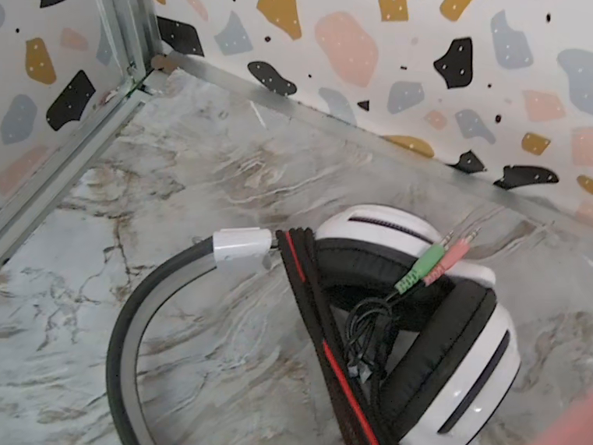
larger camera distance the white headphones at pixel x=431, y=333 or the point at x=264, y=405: The point at x=264, y=405
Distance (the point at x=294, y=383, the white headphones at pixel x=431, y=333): 12 centimetres
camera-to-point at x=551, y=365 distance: 36 centimetres
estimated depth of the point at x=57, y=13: 46 centimetres
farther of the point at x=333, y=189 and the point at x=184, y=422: The point at x=333, y=189
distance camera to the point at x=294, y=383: 34 centimetres
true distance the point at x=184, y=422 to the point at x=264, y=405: 5 centimetres
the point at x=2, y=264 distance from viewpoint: 39 centimetres
